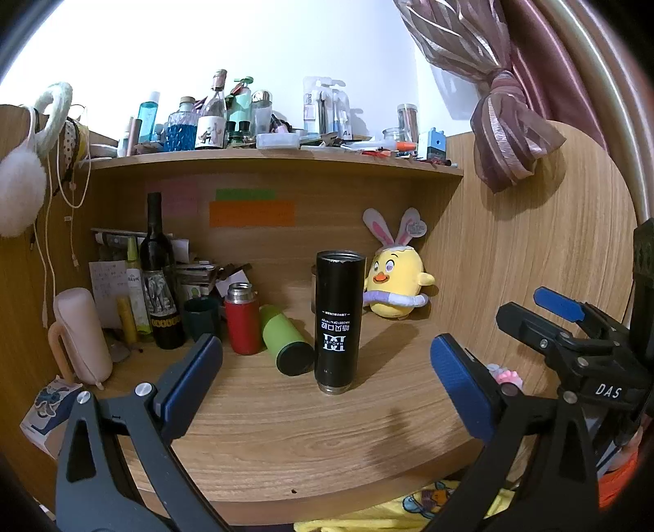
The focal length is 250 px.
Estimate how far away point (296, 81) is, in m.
0.523
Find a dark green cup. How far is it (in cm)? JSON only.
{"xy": [200, 318], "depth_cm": 39.9}
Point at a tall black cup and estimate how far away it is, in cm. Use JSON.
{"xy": [337, 321], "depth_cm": 30.9}
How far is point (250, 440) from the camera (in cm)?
24.5
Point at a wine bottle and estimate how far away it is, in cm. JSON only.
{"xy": [159, 278], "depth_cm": 37.1}
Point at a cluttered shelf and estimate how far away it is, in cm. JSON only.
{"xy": [278, 157], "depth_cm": 35.6}
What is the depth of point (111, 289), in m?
0.367
